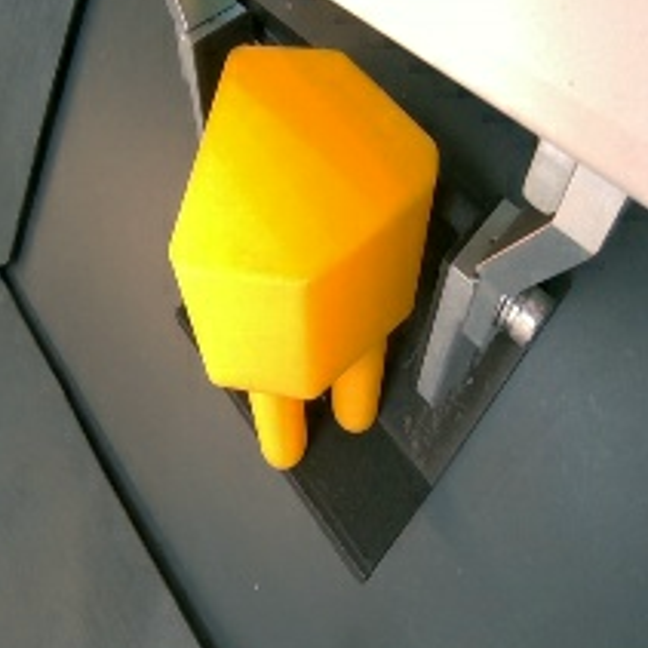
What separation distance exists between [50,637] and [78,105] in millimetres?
240

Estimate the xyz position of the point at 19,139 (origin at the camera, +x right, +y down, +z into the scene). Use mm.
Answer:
(-200, -91, 307)

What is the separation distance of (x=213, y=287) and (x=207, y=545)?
18.7 centimetres

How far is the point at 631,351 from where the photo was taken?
16.5 centimetres

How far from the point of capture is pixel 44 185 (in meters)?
0.321

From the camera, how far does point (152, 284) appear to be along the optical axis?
0.275 m

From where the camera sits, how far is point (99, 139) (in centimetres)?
29.0

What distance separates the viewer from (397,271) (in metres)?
0.130

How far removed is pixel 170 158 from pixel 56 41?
0.104 meters

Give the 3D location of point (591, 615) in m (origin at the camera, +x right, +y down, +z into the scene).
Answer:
(0.097, 0.079, 0.174)

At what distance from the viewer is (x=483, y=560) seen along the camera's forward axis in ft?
0.629

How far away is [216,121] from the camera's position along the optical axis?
5.10 inches

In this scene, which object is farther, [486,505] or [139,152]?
[139,152]

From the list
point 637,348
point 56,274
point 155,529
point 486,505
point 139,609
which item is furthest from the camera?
point 56,274

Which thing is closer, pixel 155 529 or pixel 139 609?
pixel 139 609

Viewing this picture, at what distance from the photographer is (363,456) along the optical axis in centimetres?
19.6

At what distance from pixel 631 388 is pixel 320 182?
122 mm

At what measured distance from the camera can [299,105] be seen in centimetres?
13.3

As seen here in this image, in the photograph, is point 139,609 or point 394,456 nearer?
point 394,456

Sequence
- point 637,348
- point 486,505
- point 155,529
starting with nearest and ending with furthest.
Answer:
point 637,348
point 486,505
point 155,529

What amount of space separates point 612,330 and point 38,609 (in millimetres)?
303

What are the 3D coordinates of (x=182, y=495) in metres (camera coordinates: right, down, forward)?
(-0.082, 0.075, 0.272)

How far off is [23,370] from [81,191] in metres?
0.103
